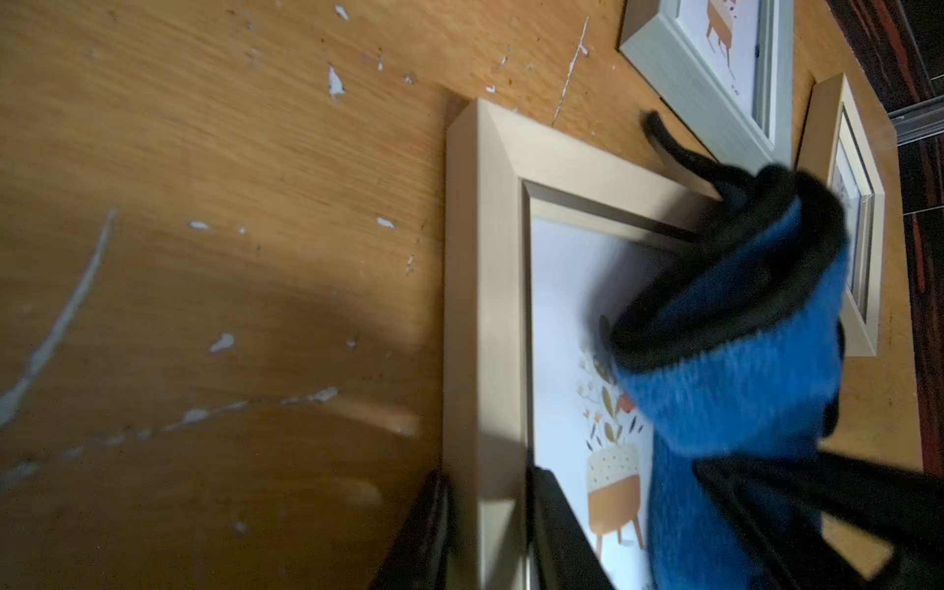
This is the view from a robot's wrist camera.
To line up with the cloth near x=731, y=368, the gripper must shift right.
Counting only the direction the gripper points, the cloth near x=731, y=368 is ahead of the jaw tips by 1.7 centimetres.
